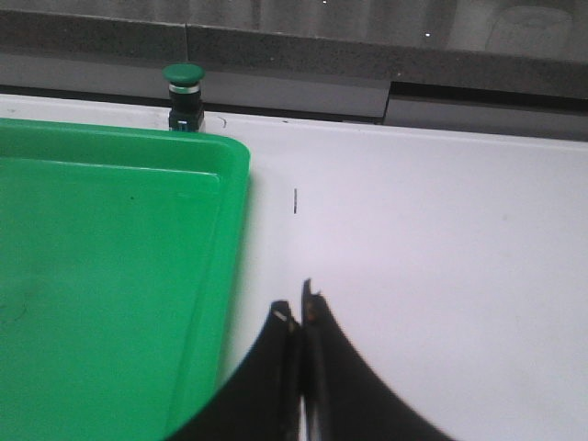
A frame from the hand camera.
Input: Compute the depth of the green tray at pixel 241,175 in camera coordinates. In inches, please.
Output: It's 14.5 inches away.
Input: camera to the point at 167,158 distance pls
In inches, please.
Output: It's about 16.1 inches away.
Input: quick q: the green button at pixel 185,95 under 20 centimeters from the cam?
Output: No
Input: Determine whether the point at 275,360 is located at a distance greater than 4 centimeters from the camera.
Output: Yes
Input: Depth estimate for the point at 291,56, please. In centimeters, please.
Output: The depth is 48.0 centimeters.
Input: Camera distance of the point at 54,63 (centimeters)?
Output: 50.0 centimeters.
